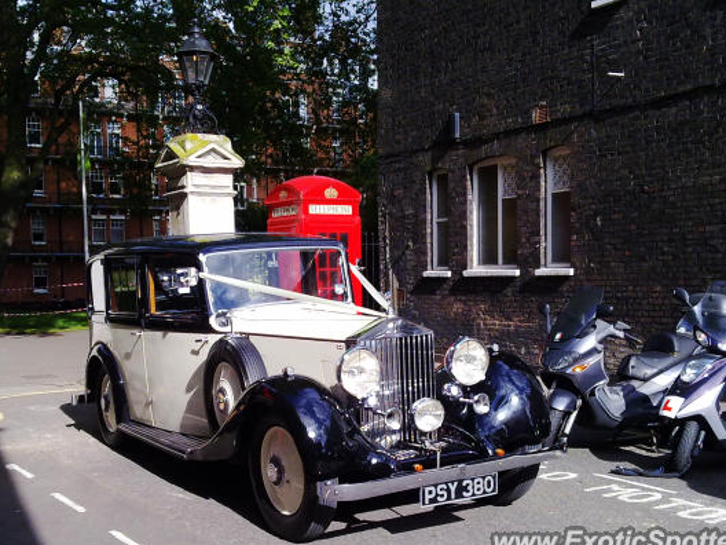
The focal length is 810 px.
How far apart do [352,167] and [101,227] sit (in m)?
33.0

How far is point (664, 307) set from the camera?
11.0 metres

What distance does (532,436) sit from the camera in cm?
563

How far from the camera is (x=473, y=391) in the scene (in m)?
5.76

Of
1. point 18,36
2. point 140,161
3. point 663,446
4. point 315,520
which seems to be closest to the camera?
point 315,520

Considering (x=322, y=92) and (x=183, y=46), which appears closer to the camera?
(x=183, y=46)

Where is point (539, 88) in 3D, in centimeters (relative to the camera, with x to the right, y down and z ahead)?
(284, -295, 1289)

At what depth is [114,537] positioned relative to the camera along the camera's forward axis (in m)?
5.31

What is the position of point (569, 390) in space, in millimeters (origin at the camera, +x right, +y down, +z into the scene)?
(1895, 1076, 7363)

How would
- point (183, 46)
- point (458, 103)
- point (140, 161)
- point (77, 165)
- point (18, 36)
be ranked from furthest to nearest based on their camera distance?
point (77, 165)
point (140, 161)
point (18, 36)
point (458, 103)
point (183, 46)

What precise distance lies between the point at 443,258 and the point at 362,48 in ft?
41.4

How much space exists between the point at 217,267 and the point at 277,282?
0.56 meters

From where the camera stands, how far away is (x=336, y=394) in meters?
5.43

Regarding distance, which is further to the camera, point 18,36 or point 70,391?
point 18,36

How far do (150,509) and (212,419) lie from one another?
31.3 inches

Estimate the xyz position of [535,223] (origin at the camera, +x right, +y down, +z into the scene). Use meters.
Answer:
(2.79, -0.79, 12.99)

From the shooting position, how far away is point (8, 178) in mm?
25838

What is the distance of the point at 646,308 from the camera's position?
11261 millimetres

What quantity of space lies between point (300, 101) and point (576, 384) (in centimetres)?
1932

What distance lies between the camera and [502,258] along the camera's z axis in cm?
1391

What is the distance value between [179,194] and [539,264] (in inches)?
225

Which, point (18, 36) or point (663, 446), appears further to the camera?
point (18, 36)

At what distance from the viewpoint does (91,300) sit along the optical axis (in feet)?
28.1
